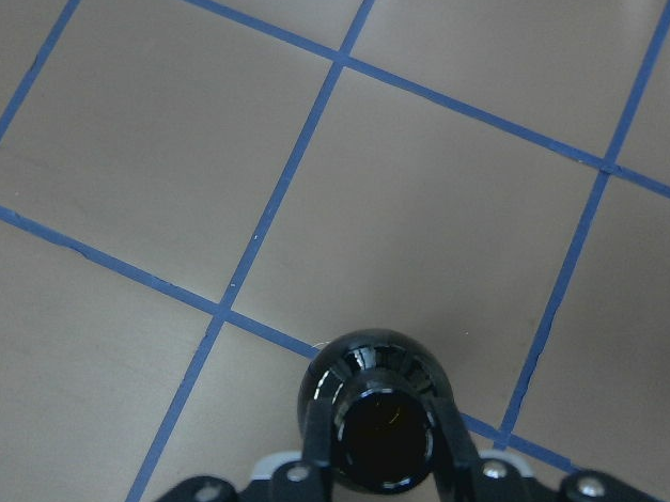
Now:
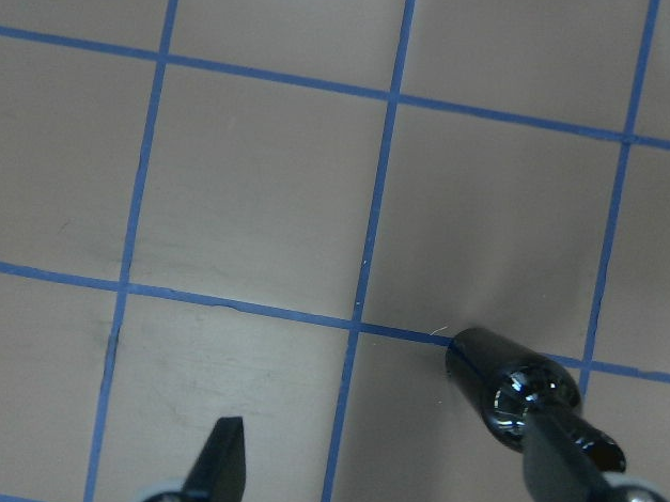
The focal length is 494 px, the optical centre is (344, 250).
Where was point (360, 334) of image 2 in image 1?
[225, 324]
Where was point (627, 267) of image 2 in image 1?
[580, 323]
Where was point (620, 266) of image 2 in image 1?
[571, 319]
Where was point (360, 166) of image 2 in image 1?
[281, 124]
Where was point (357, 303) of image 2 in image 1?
[232, 285]
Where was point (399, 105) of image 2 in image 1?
[345, 68]
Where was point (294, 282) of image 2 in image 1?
[163, 240]
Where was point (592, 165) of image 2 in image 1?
[558, 188]
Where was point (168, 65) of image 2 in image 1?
out of view
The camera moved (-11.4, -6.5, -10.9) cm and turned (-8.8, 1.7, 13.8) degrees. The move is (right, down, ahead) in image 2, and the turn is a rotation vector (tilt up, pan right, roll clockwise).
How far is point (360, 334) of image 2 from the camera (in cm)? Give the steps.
Match in image 1: (225, 324)
Lens distortion: small
With the camera's turn undone = (225, 324) rotated by (8.8, -1.7, -13.8) degrees = (223, 276)
Parallax in x = 223 - 360 = -137 px
Pixels from centre = 223 - 344 = -121 px
Depth = (focal length × move right - pixels from centre × move ahead) / parallax = (494 × (-11.4) - (-121) × (-10.9)) / (-137) = (-5631.6 - 1318.9) / (-137) = -6950.5 / (-137) = 50.7 cm
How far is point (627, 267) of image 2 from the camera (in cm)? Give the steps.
Match in image 1: (580, 323)
Lens distortion: small
With the camera's turn undone = (580, 323) rotated by (8.8, -1.7, -13.8) degrees = (563, 191)
Parallax in y = 191 - 267 = -76 px
Pixels from centre = 191 - 250 = -59 px
Depth = (focal length × move down - pixels from centre × move ahead) / parallax = (494 × (-6.5) - (-59) × (-10.9)) / (-76) = (-3211 - 643.1) / (-76) = -3854.1 / (-76) = 50.7 cm
